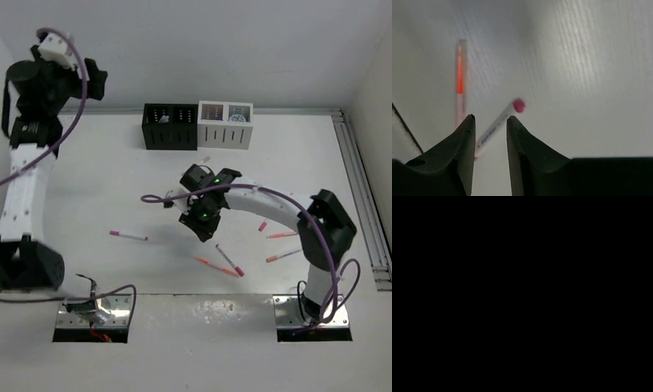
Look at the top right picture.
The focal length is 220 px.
Relative to my fingertips, how far to the side is the orange pen @ (x=460, y=81)?
Left 3.3cm.
How much approach distance remains between the fingertips and the orange pen @ (x=460, y=81)?
7.4cm.
